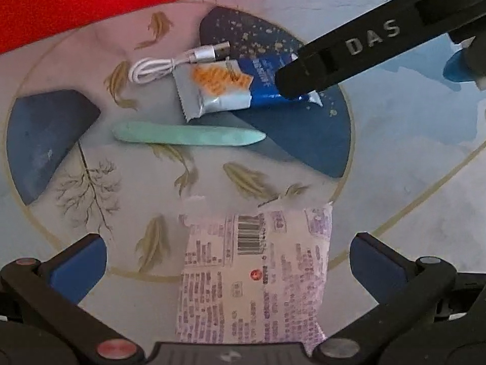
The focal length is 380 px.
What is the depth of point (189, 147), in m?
0.237
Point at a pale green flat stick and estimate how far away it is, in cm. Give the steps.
Position in the image: (187, 135)
Edge pixels: (113, 131), (265, 137)
Span in pixels = √((265 - 113)² + (137 - 131)²) = 152 px
Physical span ≈ 9.7 cm
Distance = focal length · physical span / span in pixels = 380 · 9.7 / 152 = 24.2 cm
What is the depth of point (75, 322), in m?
0.066
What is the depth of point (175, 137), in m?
0.235
